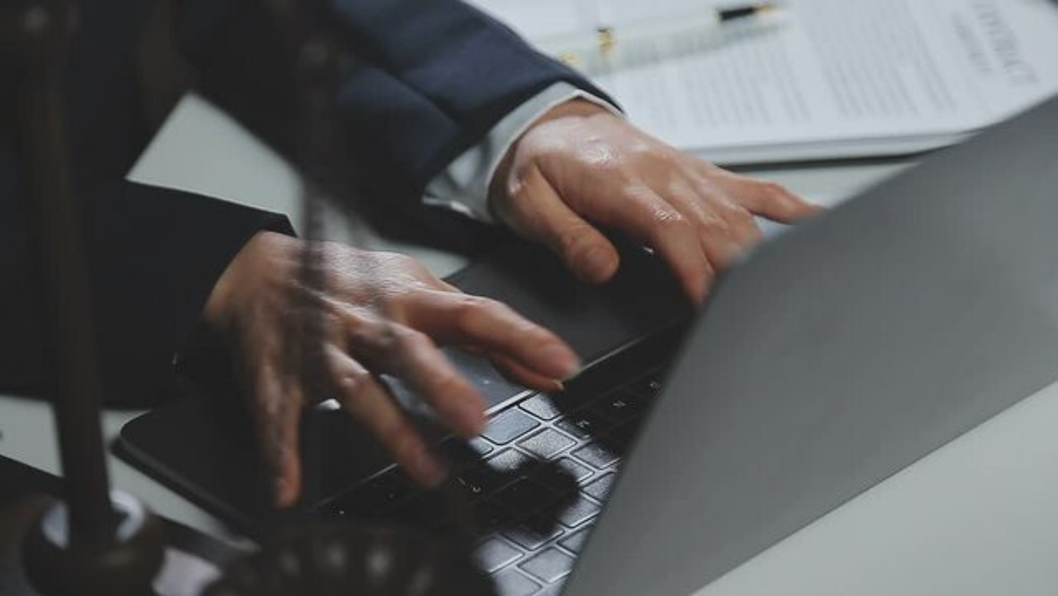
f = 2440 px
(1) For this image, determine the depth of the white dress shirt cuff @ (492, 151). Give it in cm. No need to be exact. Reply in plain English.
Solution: The picture puts the white dress shirt cuff @ (492, 151) at a depth of 103 cm.
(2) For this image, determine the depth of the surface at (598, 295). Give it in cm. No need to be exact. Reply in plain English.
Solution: The picture puts the surface at (598, 295) at a depth of 94 cm.
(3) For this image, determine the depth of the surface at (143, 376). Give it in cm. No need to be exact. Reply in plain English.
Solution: The picture puts the surface at (143, 376) at a depth of 89 cm.
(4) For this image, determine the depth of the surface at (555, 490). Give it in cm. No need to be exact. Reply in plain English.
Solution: The picture puts the surface at (555, 490) at a depth of 83 cm.
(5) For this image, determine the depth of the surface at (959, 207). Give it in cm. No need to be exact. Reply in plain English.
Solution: The picture puts the surface at (959, 207) at a depth of 70 cm.
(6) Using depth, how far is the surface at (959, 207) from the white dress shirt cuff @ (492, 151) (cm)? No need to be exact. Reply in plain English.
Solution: The straight-line distance between the surface at (959, 207) and the white dress shirt cuff @ (492, 151) is 35 cm.
